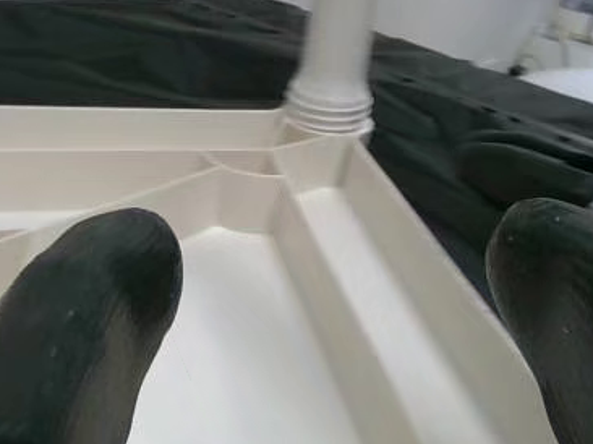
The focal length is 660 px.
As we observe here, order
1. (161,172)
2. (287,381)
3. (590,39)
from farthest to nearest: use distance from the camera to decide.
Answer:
(590,39), (161,172), (287,381)

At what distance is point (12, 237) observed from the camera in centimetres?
21.0

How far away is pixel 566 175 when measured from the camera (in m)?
0.25

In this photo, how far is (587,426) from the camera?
75 millimetres

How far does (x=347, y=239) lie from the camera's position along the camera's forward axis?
0.30 metres

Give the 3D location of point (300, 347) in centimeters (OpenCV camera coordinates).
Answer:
(0.1, 4.4, 23.6)

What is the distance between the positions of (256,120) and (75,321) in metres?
0.28

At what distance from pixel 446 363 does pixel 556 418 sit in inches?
6.05

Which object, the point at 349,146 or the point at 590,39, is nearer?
the point at 349,146

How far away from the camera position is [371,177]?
30.7 centimetres

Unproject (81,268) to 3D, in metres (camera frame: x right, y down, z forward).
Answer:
(-0.024, 0.005, 0.074)

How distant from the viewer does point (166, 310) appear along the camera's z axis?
95mm

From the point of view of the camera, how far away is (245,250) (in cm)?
28.6

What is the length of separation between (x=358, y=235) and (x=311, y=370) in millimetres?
88

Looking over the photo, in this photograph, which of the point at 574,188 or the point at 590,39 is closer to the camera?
the point at 574,188

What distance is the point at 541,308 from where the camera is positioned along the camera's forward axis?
8.6 centimetres

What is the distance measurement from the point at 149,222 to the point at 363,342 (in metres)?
0.14

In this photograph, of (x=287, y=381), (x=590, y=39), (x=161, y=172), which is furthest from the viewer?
(x=590, y=39)

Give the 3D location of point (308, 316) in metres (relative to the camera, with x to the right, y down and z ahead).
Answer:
(0.005, 0.035, 0.250)

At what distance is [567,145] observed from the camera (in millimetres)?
257

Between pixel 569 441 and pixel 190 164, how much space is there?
24.3cm

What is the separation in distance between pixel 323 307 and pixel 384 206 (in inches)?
2.64

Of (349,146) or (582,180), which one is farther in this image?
(349,146)
